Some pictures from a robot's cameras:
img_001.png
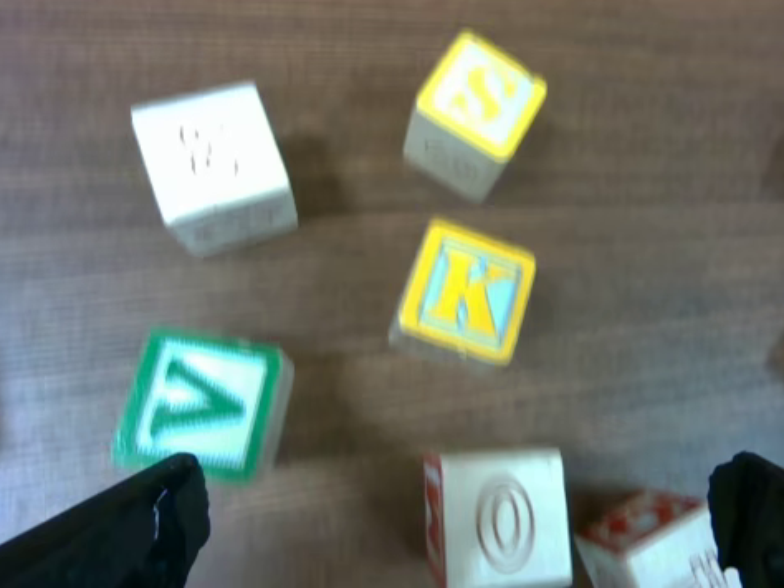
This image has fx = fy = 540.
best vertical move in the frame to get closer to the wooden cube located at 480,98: up
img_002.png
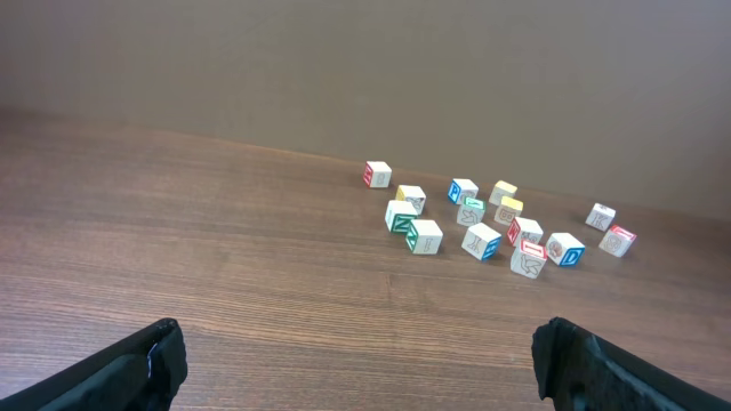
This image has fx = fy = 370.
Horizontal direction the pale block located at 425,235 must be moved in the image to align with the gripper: left.
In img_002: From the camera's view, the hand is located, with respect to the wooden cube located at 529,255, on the left.
